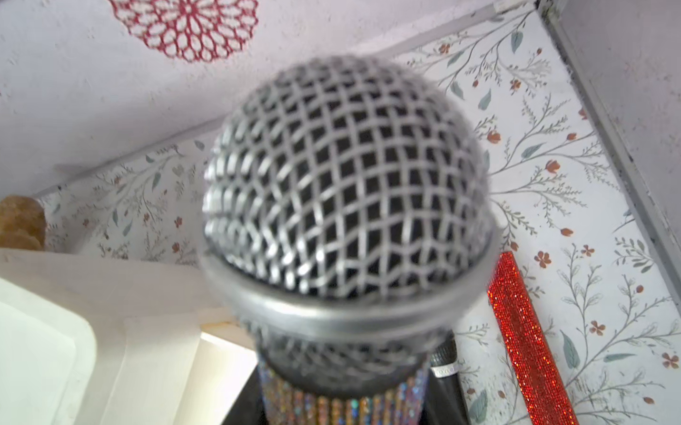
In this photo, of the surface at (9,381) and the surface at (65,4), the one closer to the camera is the surface at (9,381).
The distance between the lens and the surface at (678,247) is 37 cm.
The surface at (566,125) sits 39 cm from the camera.
